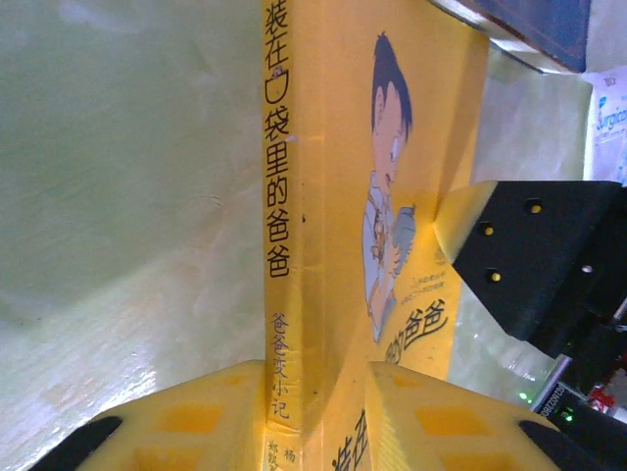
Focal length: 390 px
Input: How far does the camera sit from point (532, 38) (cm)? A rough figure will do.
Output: 19 centimeters.
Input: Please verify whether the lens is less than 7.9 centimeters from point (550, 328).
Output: No.
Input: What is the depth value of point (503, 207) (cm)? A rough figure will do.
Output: 14 centimeters.
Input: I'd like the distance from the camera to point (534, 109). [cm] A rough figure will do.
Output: 24 centimeters.
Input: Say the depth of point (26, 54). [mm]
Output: 94 millimeters.
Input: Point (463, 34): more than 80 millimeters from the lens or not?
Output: Yes.
